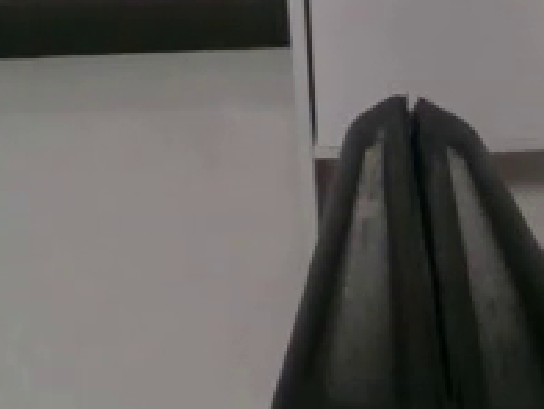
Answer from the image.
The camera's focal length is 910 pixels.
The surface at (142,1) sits 717 mm from the camera.
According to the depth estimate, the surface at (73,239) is 658 mm from the camera.
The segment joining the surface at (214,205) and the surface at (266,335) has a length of 113 mm.
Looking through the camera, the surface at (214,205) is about 664 mm away.
